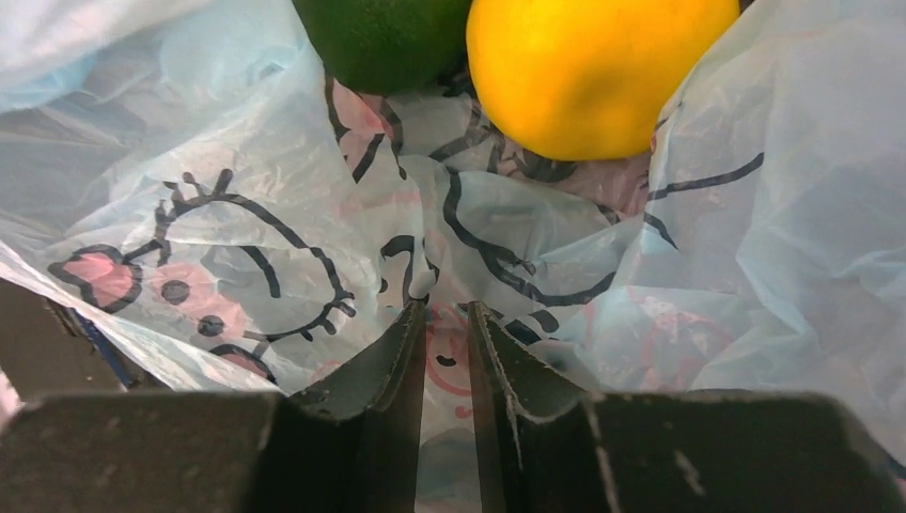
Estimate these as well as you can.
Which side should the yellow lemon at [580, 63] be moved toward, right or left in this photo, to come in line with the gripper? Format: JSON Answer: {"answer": "left"}
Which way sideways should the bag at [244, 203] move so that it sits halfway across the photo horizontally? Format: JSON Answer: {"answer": "right"}
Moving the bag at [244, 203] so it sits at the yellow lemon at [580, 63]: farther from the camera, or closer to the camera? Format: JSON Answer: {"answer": "closer"}
